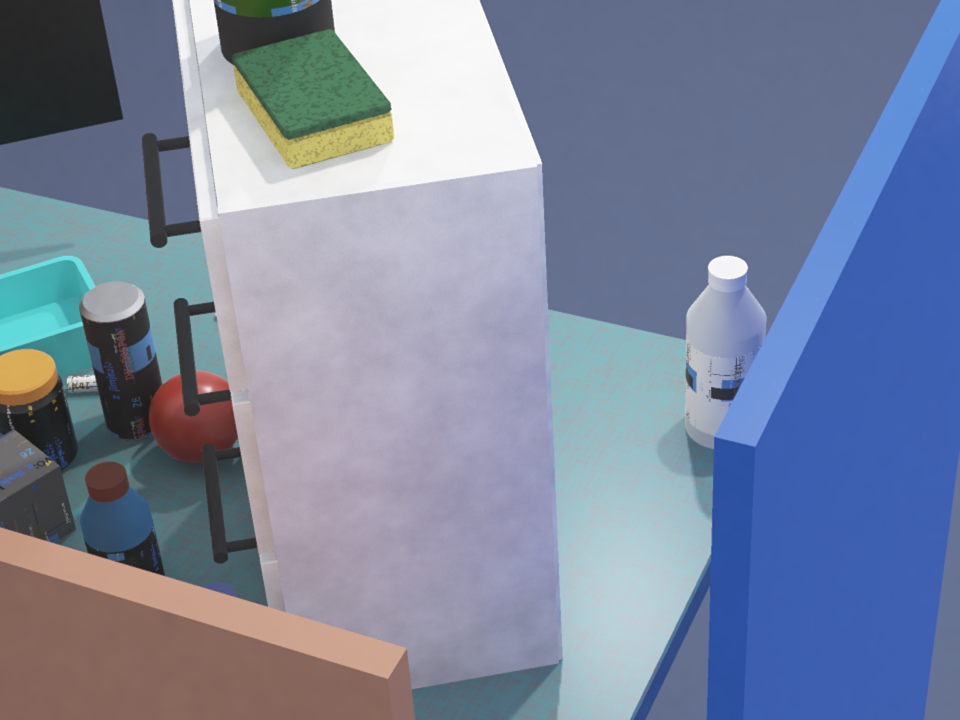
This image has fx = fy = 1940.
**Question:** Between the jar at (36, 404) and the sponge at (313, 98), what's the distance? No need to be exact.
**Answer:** 0.5 metres

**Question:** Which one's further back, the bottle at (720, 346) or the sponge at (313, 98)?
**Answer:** the bottle

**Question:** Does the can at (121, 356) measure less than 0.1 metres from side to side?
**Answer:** yep

